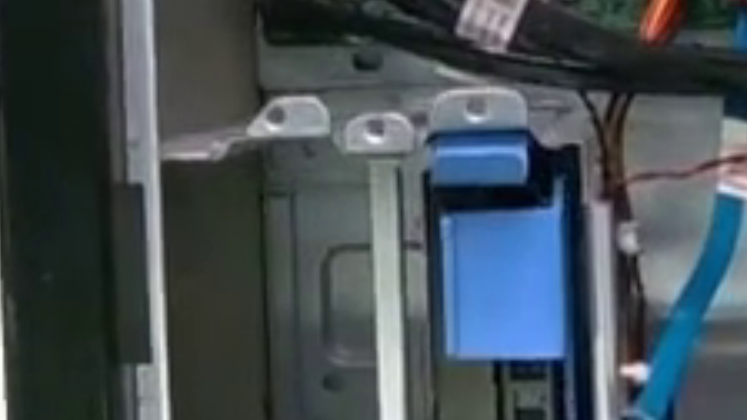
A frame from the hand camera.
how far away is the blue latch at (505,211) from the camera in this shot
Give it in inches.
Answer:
The depth is 9.3 inches.
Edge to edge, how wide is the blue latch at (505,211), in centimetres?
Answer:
It measures about 2.4 centimetres.
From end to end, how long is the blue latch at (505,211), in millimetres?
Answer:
41 millimetres.
